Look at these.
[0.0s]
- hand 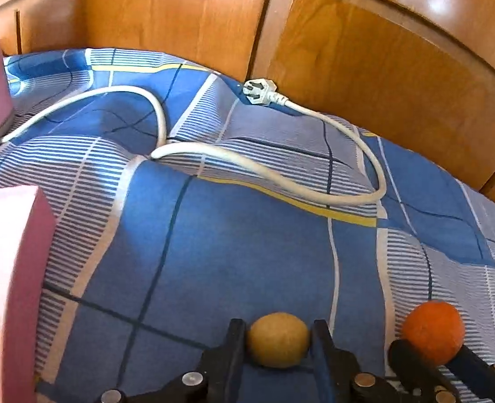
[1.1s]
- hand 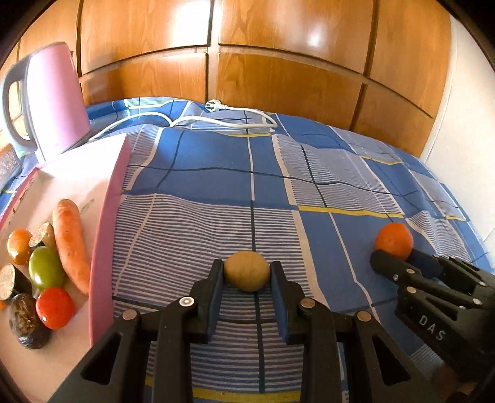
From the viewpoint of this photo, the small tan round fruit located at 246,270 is 4.1 in away.
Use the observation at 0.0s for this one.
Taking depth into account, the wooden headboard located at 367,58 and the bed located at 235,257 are 10.2 in apart.
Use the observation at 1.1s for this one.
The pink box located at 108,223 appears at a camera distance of 4.5 in.
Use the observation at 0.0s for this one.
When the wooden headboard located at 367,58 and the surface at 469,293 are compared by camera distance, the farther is the wooden headboard located at 367,58.
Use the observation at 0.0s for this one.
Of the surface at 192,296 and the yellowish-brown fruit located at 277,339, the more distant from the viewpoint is the surface at 192,296.
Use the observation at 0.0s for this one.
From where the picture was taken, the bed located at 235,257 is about 5.4 in away.
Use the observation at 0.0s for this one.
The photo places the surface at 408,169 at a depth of 9.9 in.
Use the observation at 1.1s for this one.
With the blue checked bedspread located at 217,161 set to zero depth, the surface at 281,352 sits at -5.2 in.
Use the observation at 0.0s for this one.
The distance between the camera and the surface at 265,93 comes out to 10.9 in.
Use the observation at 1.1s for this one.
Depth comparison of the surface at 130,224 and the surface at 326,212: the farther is the surface at 326,212.
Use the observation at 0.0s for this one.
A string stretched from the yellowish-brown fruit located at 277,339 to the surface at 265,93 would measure 9.8 in.
